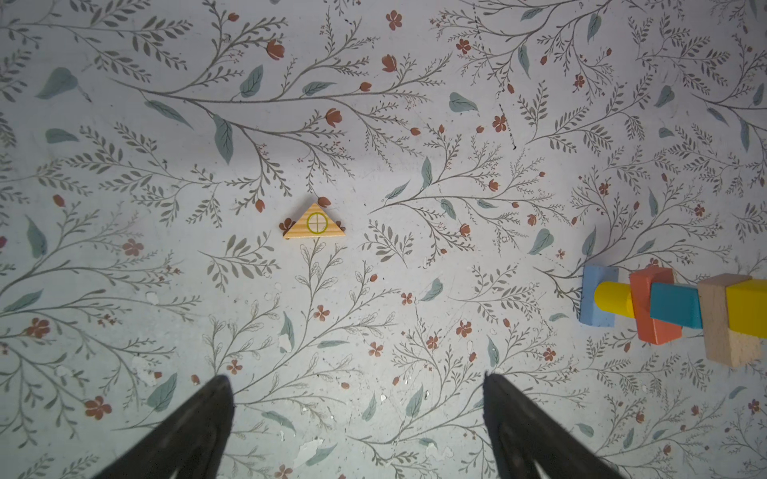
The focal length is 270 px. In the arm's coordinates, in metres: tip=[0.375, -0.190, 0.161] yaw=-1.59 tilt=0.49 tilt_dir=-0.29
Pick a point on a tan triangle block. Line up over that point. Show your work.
Tan triangle block: at (314, 226)
Going straight down, the gripper lands at: (334, 296)
Error right in the image ≈ -0.018 m
Error up in the image ≈ 0.062 m
Image right, in the arm's axes = (cos(yaw), sin(yaw)) = (cos(-1.59), sin(-1.59)) = (-0.019, -1.000)
Image up, in the arm's axes = (-sin(yaw), cos(yaw)) = (1.000, -0.019)
Move = error right * image right + error up * image up = -0.018 * (-0.019, -1.000) + 0.062 * (1.000, -0.019) = (0.062, 0.017) m
New position = tip + move = (0.375, -0.190) + (0.062, 0.017) = (0.437, -0.173) m
Distance to move = sqrt(0.062^2 + 0.017^2) = 0.064 m
Already lined up (within 0.02 m)? 0.064 >= 0.02, so no
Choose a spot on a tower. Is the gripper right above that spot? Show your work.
Tower: at (664, 306)
Going straight down, the gripper lands at: (334, 296)
Error right in the image ≈ 0.275 m
Error up in the image ≈ -0.005 m
Image right, in the arm's axes = (cos(yaw), sin(yaw)) = (cos(-1.59), sin(-1.59)) = (-0.019, -1.000)
Image up, in the arm's axes = (-sin(yaw), cos(yaw)) = (1.000, -0.019)
Move = error right * image right + error up * image up = 0.275 * (-0.019, -1.000) + (-0.005) * (1.000, -0.019) = (-0.010, -0.275) m
New position = tip + move = (0.375, -0.190) + (-0.010, -0.275) = (0.365, -0.465) m
Distance to move = sqrt((-0.010)^2 + (-0.275)^2) = 0.275 m
Lined up (within 0.02 m)? 0.275 >= 0.02, so no
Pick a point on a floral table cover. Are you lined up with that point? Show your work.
Floral table cover: at (414, 124)
Going straight down, the gripper lands at: (334, 296)
Error right in the image ≈ 0.079 m
Error up in the image ≈ 0.157 m
Image right, in the arm's axes = (cos(yaw), sin(yaw)) = (cos(-1.59), sin(-1.59)) = (-0.019, -1.000)
Image up, in the arm's axes = (-sin(yaw), cos(yaw)) = (1.000, -0.019)
Move = error right * image right + error up * image up = 0.079 * (-0.019, -1.000) + 0.157 * (1.000, -0.019) = (0.155, -0.082) m
New position = tip + move = (0.375, -0.190) + (0.155, -0.082) = (0.530, -0.272) m
Distance to move = sqrt(0.155^2 + (-0.082)^2) = 0.175 m
Lined up (within 0.02 m)? 0.175 >= 0.02, so no
